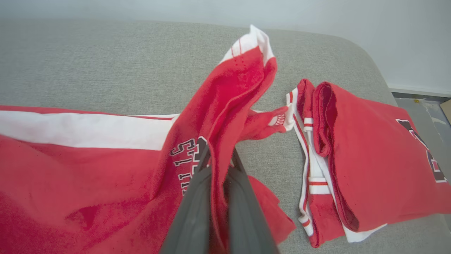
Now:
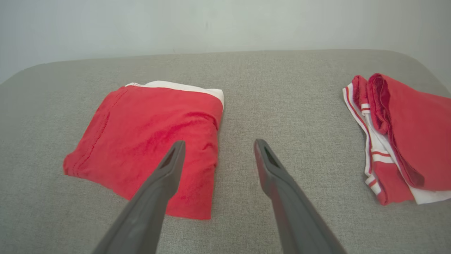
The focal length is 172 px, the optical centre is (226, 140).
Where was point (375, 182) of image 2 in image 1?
[309, 223]
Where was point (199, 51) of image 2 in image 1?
[122, 12]
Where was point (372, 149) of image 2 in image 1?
[310, 178]
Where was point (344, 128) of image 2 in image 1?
[283, 147]
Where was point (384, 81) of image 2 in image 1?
[333, 94]
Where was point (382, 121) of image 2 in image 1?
[324, 143]
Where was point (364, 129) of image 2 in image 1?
[304, 150]
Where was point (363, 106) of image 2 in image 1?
[306, 120]
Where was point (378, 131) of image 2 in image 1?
[318, 155]
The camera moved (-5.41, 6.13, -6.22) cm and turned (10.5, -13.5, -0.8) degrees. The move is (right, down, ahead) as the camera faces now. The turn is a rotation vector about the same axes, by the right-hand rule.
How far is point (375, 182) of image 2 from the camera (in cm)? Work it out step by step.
Match in image 1: (309, 223)
Lens distortion: too large to triangulate
Estimated depth ≈ 18.9 cm
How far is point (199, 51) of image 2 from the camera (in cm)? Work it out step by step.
Match in image 1: (122, 12)
Lens distortion: too large to triangulate
Estimated depth ≈ 55.9 cm
